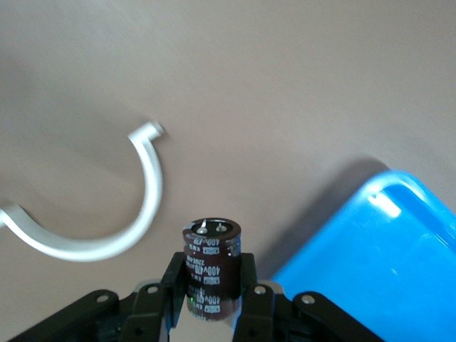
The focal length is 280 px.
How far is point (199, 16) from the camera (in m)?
0.252
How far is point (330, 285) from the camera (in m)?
0.327
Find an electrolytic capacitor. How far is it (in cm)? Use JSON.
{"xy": [211, 256], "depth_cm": 13.0}
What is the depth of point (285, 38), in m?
0.261
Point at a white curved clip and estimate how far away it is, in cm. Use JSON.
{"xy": [146, 206], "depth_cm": 27.2}
